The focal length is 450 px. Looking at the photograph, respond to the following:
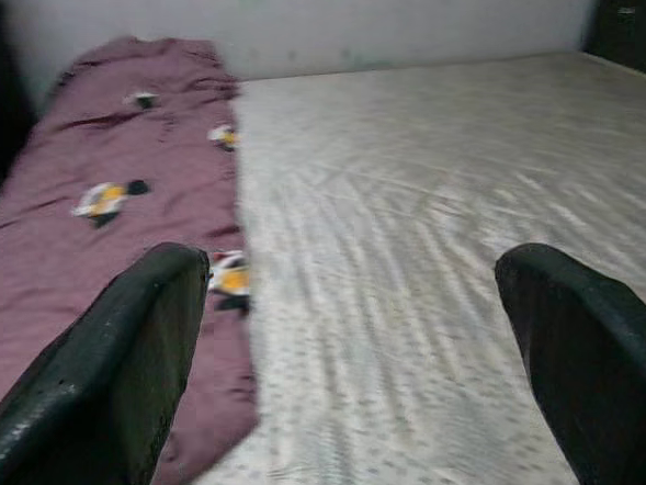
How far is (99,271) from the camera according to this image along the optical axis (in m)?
0.64

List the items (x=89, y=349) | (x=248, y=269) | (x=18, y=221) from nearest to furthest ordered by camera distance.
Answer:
(x=89, y=349), (x=248, y=269), (x=18, y=221)

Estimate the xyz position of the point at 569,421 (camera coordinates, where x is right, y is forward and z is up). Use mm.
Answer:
(43, 79, -31)

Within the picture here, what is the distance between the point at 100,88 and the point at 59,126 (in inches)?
6.69

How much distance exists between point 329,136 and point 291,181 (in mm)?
223

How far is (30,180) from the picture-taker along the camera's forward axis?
2.829ft

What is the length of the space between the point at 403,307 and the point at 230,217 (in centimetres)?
32.2

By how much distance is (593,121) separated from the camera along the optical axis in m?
1.07

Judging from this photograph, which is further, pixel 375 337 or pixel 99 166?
pixel 99 166

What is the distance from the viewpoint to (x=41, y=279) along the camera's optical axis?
0.64 meters

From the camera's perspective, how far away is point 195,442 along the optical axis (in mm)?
414

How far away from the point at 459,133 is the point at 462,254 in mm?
458

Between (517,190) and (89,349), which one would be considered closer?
(89,349)

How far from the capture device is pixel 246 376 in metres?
0.49

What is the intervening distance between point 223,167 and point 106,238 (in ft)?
0.89

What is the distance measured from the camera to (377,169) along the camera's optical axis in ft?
2.95

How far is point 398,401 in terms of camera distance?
48.4 centimetres

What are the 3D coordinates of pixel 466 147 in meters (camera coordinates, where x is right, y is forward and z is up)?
(0.313, 0.968, 0.207)

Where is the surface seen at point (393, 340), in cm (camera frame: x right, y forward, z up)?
(8.6, 55.0, -12.0)

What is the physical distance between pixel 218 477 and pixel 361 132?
0.81 meters

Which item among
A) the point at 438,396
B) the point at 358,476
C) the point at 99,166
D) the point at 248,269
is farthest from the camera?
the point at 99,166

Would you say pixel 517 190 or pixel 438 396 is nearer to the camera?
pixel 438 396

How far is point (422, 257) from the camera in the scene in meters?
0.68
